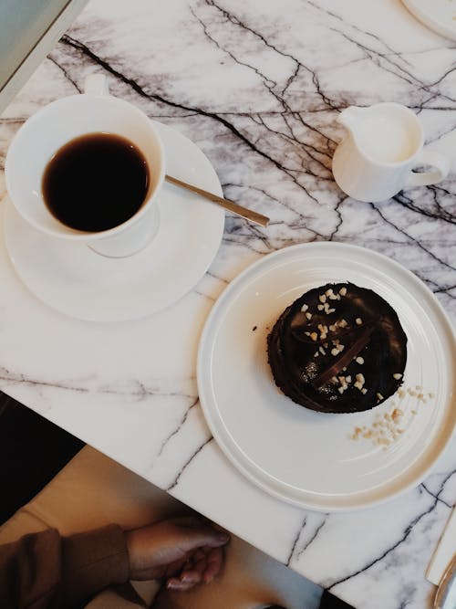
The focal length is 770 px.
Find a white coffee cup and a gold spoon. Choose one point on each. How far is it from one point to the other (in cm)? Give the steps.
White coffee cup: pixel (63, 132), depth: about 45.6 cm
Gold spoon: pixel (222, 202), depth: about 49.5 cm
Gap in the image plane: about 10.1 cm
Depth gap = 49.5 - 45.6 = 3.9 cm
Straight-line distance = sqrt(gap in the image plane^2 + depth gap^2) = sqrt(10.1^2 + 3.9^2) = 10.8 cm
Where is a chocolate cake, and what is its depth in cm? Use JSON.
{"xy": [338, 349], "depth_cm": 45.1}
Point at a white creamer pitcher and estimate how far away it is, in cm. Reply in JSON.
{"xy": [383, 152], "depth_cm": 48.2}
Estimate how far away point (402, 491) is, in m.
0.459
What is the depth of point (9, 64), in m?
0.692
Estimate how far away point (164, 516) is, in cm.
64.6
